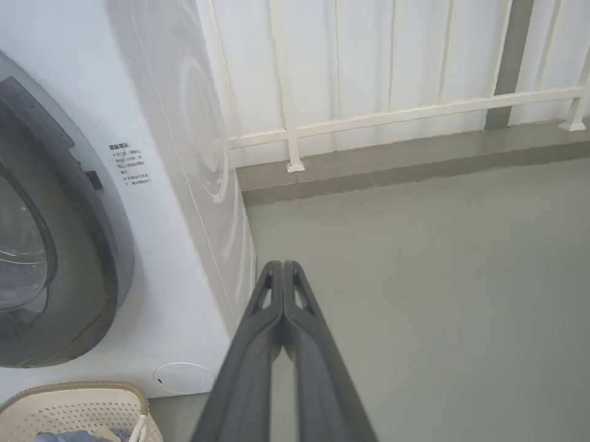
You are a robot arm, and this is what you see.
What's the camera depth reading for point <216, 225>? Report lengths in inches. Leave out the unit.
18.6
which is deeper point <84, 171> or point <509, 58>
point <509, 58>
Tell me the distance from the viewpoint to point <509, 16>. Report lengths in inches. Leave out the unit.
45.4
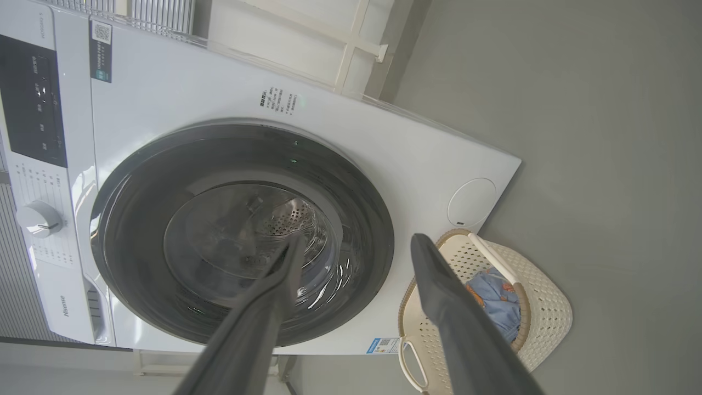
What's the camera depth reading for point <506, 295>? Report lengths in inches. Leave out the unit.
17.5
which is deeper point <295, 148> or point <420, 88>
point <420, 88>
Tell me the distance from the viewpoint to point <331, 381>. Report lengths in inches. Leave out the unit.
48.4
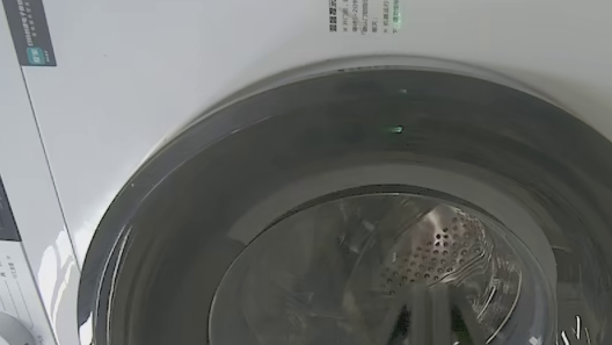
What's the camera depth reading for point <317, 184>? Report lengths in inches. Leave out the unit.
16.1
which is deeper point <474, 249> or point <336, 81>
point <474, 249>
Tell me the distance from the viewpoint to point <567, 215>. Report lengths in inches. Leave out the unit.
15.4
